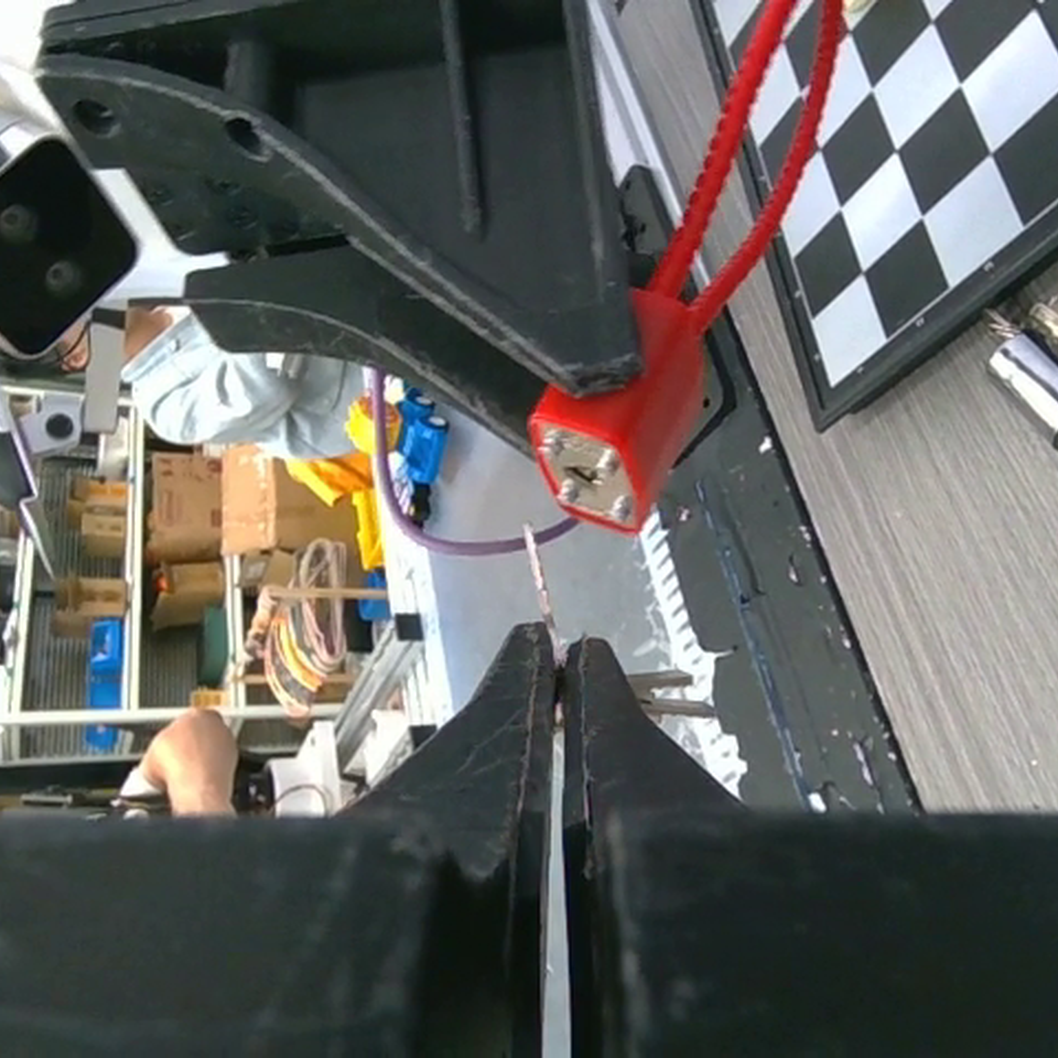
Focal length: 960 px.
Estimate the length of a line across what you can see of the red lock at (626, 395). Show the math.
Actual size ≈ 4.2 cm
Edge pixels: (567, 509), (676, 300)
Size in pixels = √((676 − 567)² + (509 − 300)²) = 236 px
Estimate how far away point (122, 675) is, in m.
3.641
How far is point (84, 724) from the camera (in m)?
3.480
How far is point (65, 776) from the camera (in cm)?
351.7
